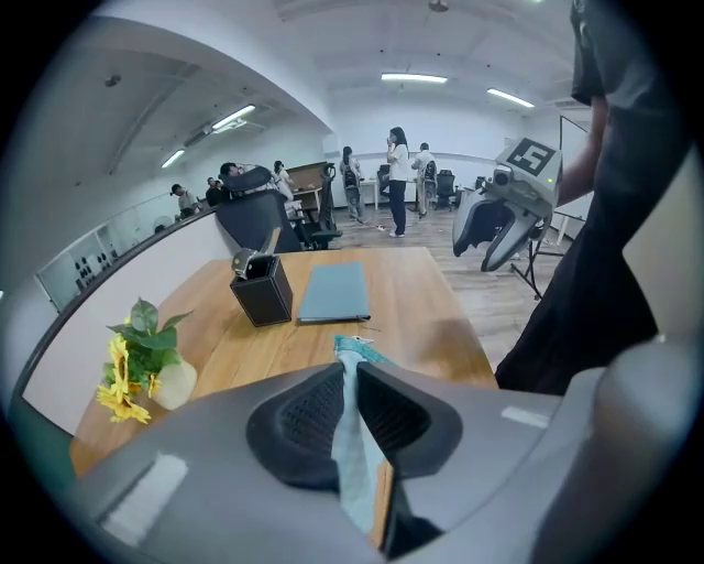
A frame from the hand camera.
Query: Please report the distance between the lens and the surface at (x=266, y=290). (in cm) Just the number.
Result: 28.8
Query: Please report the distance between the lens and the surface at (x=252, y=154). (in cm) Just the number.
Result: 343.4
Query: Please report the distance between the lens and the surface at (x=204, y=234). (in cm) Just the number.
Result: 64.8
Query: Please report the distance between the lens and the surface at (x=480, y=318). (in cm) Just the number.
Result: 116.5
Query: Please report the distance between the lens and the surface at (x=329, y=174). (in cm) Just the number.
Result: 157.8
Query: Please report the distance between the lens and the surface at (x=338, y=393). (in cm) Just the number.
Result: 9.4
